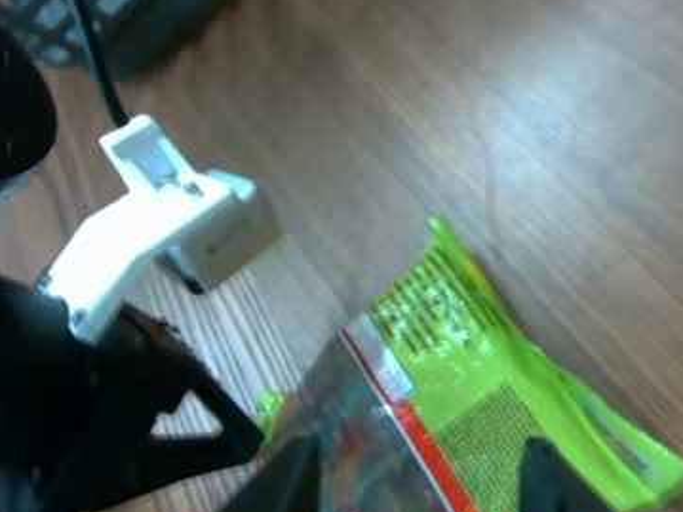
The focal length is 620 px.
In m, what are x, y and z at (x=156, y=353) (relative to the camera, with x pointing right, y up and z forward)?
(-0.059, -0.031, 0.210)

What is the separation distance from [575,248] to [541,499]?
0.210 metres

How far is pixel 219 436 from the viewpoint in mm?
276

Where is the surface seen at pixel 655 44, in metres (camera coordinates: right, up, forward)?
(0.148, 0.100, 0.272)

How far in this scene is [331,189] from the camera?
1.150 feet

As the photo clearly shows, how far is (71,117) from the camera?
512 millimetres

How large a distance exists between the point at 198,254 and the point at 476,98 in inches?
6.83

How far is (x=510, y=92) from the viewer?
307mm

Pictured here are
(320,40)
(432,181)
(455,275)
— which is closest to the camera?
(455,275)

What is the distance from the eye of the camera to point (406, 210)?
12.64 inches

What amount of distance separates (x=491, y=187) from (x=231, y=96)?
20.3 centimetres

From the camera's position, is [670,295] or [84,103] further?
[84,103]

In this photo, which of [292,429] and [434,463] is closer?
[434,463]

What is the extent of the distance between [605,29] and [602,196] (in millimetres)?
89

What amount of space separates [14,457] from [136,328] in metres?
0.051

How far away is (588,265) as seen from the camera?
262mm

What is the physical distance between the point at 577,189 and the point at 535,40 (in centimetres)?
8.8

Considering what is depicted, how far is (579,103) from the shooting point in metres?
0.284

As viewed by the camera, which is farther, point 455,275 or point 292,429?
point 292,429

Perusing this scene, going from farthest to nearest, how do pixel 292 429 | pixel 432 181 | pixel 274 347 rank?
1. pixel 274 347
2. pixel 432 181
3. pixel 292 429

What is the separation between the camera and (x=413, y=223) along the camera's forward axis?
1.038ft

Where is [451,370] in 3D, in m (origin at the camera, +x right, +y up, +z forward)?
(0.046, -0.047, 0.252)

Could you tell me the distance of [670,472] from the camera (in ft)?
0.676
